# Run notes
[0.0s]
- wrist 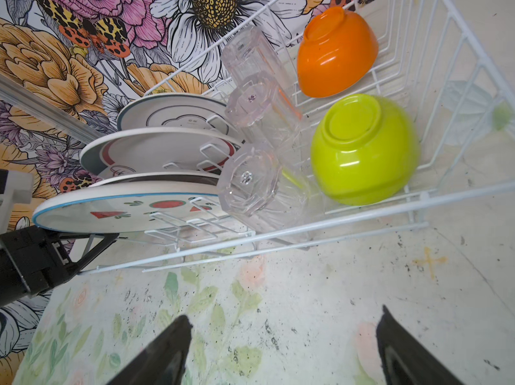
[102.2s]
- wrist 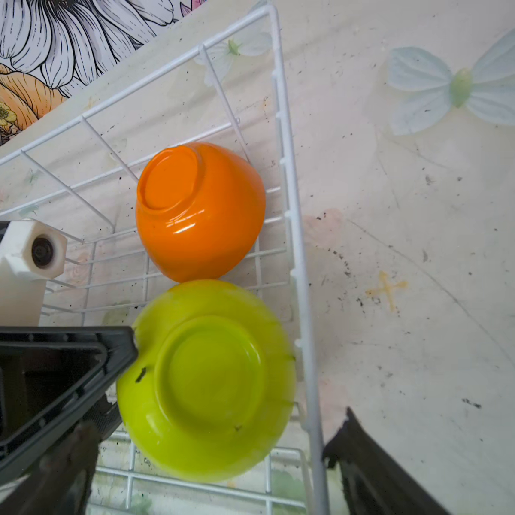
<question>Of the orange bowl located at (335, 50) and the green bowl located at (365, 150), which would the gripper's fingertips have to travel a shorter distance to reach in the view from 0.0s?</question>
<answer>green bowl</answer>
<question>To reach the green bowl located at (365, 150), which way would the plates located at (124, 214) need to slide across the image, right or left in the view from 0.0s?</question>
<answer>right</answer>
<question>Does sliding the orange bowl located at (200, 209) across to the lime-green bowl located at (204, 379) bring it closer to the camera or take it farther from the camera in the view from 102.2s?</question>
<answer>closer</answer>
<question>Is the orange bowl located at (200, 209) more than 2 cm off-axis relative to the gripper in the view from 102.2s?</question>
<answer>yes</answer>
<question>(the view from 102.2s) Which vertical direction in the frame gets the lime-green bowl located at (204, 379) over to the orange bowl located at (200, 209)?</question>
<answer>up</answer>
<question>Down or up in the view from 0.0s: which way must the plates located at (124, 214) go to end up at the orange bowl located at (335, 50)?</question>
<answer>up</answer>
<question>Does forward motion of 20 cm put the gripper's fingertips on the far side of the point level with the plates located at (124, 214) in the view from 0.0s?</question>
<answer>yes</answer>
